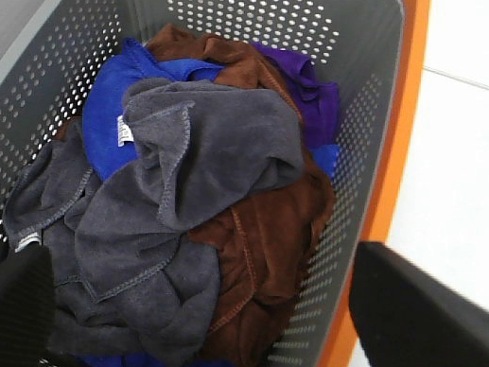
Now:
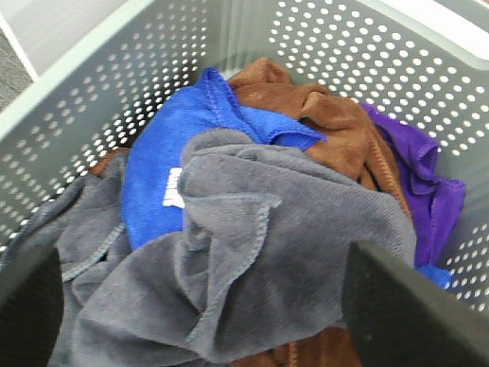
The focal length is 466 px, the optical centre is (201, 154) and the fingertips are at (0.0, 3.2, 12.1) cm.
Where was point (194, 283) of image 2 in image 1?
[154, 188]
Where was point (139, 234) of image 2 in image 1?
[105, 170]
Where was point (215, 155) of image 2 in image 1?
[146, 95]
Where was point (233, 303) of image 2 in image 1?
[184, 191]
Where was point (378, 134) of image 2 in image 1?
[265, 60]
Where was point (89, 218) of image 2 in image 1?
[63, 169]
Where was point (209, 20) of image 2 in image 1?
[117, 1]
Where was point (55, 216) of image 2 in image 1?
[35, 175]
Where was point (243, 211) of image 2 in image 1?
[173, 119]
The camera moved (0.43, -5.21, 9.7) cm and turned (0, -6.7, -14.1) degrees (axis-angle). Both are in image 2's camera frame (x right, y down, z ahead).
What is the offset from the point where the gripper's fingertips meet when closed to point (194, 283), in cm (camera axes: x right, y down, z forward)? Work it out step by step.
Same point in image 1: (154, 188)
Lens distortion: small
Corrected for the turn = (154, 188) rotated by (0, 6.7, 14.1) degrees = (201, 182)
Parallax in y = 182 − 283 = -101 px
Pixels from centre = 182 − 154 = 28 px
Depth = (focal length × move down − pixels from centre × move ahead) / parallax = (466 × (-5.21) − 28 × 9.7) / (-101) = (-2427.86 − 271.6) / (-101) = -2699.46 / (-101) = 26.7 cm
Right of the camera = (x − centre x) × depth / focal length = (194 − 201) × 26.7 / 466 = -0.4 cm
Down from the camera = (y − centre y) × depth / focal length = (283 − 154) × 26.7 / 466 = 7.4 cm
Offset = (right, down, depth) − fingertips = (-0.4, 7.4, 26.7) − (0.0, 3.2, 12.1) = (-0.4, 4.2, 14.6) cm
Between the fingers? no
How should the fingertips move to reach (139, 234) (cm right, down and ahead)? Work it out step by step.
Same point in image 1: (105, 170)
Lens distortion: small
Corrected for the turn = (105, 170) rotated by (0, 6.7, 14.1) degrees = (159, 153)
Parallax in y = 153 − 234 = -81 px
Pixels from centre = 153 − 154 = -1 px
Depth = (focal length × move down − pixels from centre × move ahead) / parallax = (466 × (-5.21) − (-1) × 9.7) / (-81) = (-2427.86 − (-9.7)) / (-81) = -2418.16 / (-81) = 29.9 cm
Right of the camera = (x − centre x) × depth / focal length = (139 − 201) × 29.9 / 466 = -4.0 cm
Down from the camera = (y − centre y) × depth / focal length = (234 − 154) × 29.9 / 466 = 5.1 cm
Offset = (right, down, depth) − fingertips = (-4.0, 5.1, 29.9) − (0.0, 3.2, 12.1) = (-4.0, 1.9, 17.8) cm
Between the fingers? no
